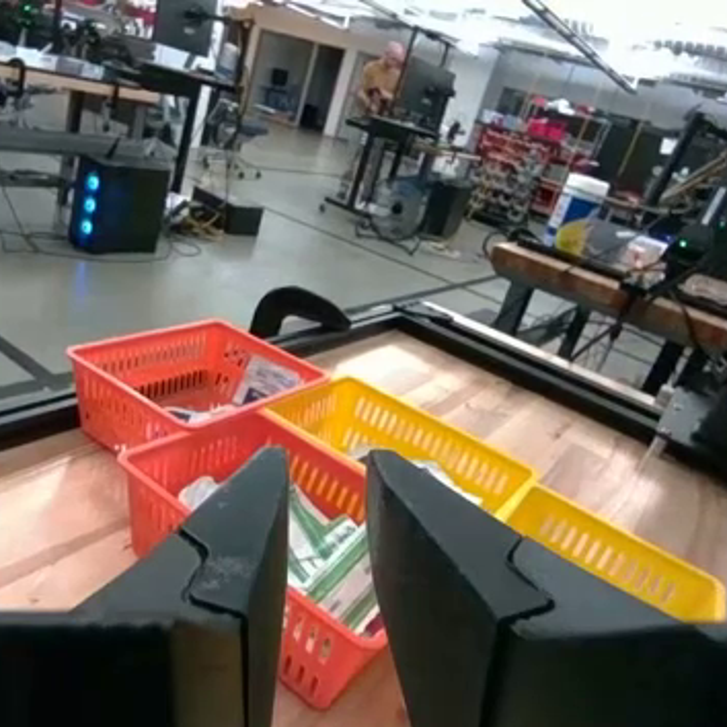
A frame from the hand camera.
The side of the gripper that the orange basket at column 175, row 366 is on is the left.
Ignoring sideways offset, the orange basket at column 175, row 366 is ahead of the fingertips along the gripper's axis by thirty-eight centimetres.
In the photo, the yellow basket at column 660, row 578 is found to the right of the gripper.
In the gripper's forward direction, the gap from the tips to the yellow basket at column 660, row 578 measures twenty-one centimetres.
